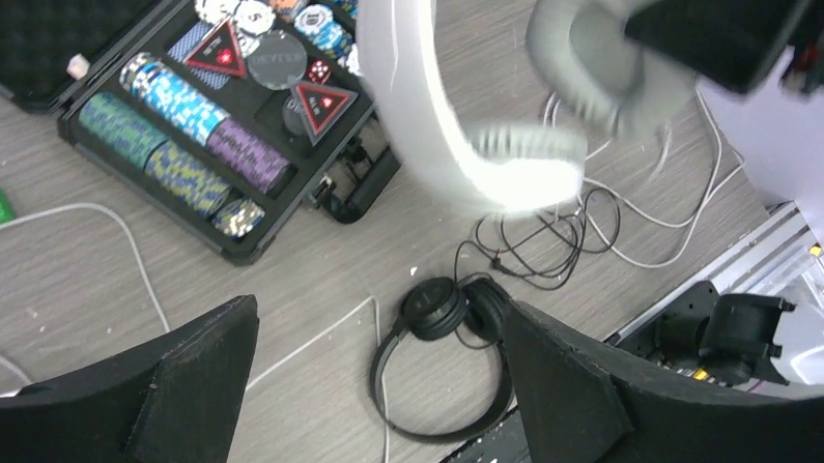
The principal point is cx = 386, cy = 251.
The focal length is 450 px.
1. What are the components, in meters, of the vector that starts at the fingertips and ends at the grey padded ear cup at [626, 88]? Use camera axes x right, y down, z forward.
(0.154, -0.120, 0.130)
